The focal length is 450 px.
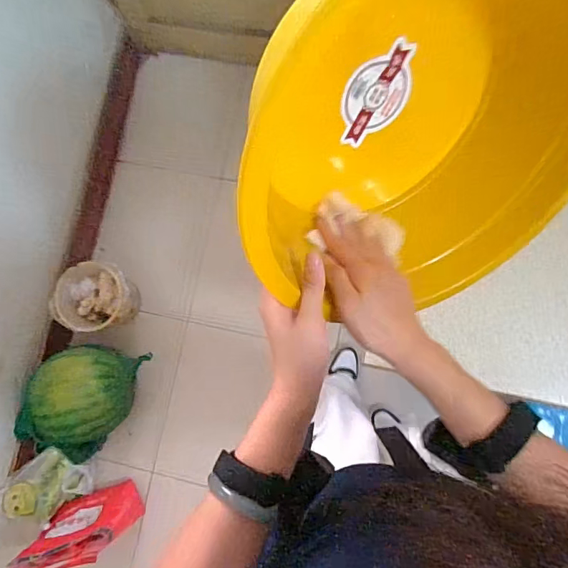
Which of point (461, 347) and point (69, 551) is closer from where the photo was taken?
point (461, 347)

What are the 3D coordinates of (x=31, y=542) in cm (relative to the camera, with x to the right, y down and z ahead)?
(-73.2, 74.9, 130.0)

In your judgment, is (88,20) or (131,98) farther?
(131,98)

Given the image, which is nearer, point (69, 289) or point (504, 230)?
point (504, 230)

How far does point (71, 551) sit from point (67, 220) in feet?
3.00

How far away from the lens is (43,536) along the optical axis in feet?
4.28

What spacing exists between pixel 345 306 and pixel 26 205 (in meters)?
1.16

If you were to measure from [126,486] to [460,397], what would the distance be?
125.6 cm

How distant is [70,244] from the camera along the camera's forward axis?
1391 mm

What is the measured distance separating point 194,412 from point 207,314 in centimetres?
31.4

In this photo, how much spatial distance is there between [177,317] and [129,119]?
0.64 meters

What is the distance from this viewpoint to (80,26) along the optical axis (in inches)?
48.74

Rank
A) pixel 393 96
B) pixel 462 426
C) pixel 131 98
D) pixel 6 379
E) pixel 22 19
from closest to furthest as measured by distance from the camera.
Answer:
1. pixel 462 426
2. pixel 393 96
3. pixel 22 19
4. pixel 6 379
5. pixel 131 98

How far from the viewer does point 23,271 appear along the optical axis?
126.2 cm

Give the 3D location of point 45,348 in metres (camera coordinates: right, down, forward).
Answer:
(-0.715, 0.193, 1.349)

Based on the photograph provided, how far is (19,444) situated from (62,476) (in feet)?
0.51

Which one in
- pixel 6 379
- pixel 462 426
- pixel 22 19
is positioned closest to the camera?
pixel 462 426

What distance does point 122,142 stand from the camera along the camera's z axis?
1.44 meters

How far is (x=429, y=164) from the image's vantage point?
20.79 inches

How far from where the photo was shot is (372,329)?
0.40 m

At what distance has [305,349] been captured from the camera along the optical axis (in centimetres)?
39.4

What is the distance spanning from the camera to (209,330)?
1.44m

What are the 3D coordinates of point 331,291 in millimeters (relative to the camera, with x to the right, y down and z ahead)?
(45, 7, 427)
